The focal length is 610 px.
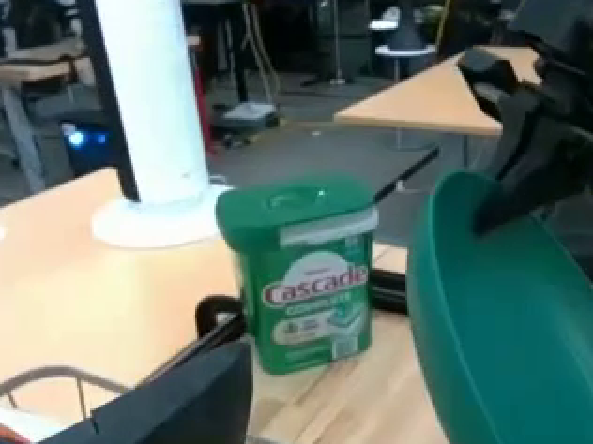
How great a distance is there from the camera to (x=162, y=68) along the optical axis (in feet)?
3.60

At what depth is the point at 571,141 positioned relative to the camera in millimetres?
339

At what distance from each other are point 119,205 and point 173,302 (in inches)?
15.99

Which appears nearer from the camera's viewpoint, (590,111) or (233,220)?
(590,111)

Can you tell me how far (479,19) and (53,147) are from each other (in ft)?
8.78

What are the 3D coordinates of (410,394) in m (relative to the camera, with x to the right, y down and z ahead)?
(0.125, 0.190, 0.648)

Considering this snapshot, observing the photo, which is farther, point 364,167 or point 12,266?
point 364,167

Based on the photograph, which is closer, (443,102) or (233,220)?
(233,220)

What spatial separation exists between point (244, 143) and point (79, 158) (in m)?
1.08

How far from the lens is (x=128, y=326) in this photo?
861 mm

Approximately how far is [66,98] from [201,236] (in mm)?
2716

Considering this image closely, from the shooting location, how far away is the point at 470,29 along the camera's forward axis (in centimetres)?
388.6

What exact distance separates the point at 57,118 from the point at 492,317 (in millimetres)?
3388

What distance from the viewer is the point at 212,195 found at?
123.4 centimetres

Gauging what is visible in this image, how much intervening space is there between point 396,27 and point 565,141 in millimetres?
3730

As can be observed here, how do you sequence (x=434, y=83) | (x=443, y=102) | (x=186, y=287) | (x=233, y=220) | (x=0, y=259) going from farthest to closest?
(x=434, y=83) → (x=443, y=102) → (x=0, y=259) → (x=186, y=287) → (x=233, y=220)

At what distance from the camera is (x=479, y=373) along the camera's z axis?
307 millimetres

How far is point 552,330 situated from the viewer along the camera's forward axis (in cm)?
36.2

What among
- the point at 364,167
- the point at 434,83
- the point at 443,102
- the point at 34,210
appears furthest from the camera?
the point at 364,167

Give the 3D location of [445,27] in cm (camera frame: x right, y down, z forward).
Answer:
(95.3, -123.3, 384.8)

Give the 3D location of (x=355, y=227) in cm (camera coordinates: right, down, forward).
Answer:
(6.5, 0.7, 65.2)

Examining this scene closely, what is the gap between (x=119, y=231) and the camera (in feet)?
3.79

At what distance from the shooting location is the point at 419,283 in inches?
9.58
